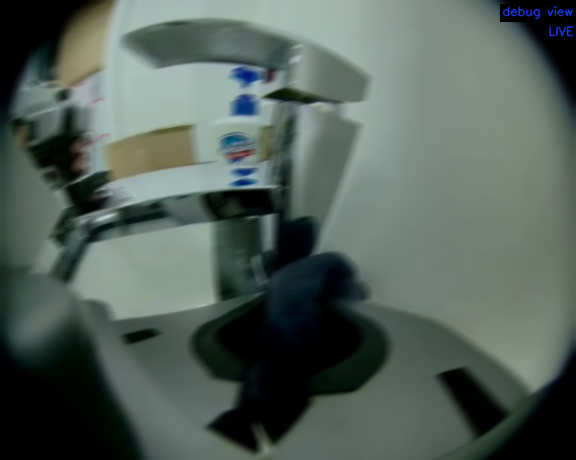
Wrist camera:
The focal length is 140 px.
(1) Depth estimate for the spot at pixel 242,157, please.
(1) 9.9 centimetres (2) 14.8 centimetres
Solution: 2
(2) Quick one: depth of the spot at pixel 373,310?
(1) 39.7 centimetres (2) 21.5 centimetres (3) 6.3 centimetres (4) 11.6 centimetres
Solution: 3
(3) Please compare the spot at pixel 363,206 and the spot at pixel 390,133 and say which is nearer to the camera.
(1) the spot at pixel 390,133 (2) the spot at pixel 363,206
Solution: 1
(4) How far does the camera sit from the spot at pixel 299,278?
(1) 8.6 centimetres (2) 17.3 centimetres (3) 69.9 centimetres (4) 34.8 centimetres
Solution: 1
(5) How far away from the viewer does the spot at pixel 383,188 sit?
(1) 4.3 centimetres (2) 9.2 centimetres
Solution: 2
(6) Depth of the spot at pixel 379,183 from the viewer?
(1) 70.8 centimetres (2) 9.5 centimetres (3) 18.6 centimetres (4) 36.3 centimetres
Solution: 2
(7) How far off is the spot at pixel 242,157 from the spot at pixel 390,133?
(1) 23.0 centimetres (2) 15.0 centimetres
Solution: 2
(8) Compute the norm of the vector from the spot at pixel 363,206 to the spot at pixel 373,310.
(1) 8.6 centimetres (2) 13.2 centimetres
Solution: 1
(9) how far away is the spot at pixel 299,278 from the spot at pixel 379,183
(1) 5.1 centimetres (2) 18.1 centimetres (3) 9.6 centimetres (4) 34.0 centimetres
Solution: 3
